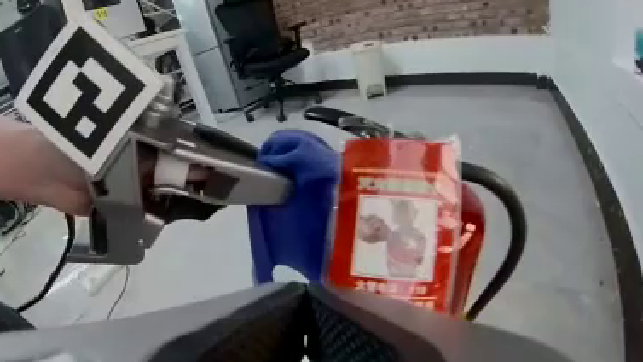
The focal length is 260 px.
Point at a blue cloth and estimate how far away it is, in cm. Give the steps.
Pixel: (289, 234)
Edges: (282, 264), (302, 132)
Size in the image = sqrt((302 - 282)^2 + (264 - 132)^2) = 134 px
Real size: about 10.6 cm
Distance from the camera = focal length * real size / size in the image = 260 * 10.6 / 134 = 20.6 cm
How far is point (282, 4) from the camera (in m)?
2.34
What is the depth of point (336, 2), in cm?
203.8
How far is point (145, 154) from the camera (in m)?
0.14
